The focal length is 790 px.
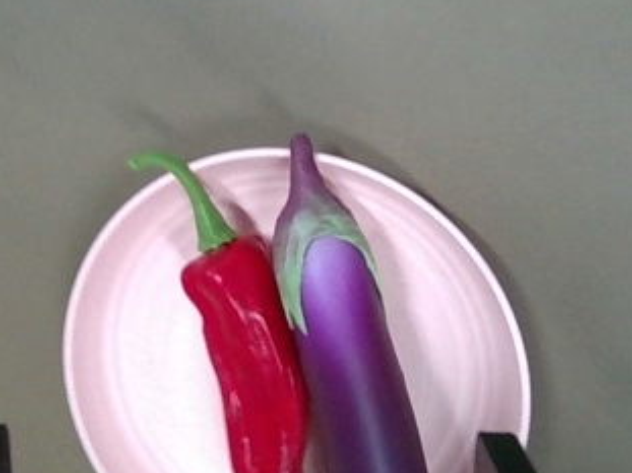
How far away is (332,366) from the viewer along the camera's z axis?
0.294 meters

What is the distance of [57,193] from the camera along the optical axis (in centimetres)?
36.5

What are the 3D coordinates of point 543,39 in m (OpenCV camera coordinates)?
(0.088, -0.077, 0.303)

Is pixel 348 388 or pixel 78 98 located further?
pixel 78 98

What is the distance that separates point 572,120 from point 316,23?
110 mm

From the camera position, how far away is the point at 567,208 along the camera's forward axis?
31.6 cm

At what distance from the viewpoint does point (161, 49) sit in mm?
338

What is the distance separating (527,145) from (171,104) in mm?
152

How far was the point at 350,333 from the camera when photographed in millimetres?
292

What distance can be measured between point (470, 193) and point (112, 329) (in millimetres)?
170

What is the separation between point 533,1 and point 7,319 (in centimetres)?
28.4

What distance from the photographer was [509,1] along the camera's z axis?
0.993 ft

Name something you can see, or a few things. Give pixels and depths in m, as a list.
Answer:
- glossy purple eggplant [364,435]: 0.295 m
- shorter red chili pepper [253,382]: 0.322 m
- pale pink plate [135,394]: 0.367 m

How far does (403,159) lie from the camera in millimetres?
326

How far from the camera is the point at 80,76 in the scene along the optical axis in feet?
1.146

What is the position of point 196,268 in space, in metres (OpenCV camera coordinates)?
(-0.048, 0.012, 0.312)

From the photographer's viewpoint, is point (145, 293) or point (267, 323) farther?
point (145, 293)
